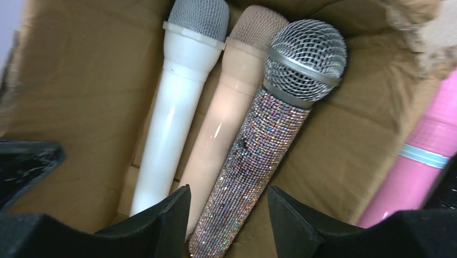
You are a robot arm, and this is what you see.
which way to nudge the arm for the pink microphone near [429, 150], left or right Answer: Right
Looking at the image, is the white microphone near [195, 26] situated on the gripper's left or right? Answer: Left
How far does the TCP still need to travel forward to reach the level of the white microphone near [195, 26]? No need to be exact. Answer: 8 cm
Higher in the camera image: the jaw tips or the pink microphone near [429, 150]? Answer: The pink microphone near [429, 150]
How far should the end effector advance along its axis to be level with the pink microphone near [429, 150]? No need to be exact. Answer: 2 cm
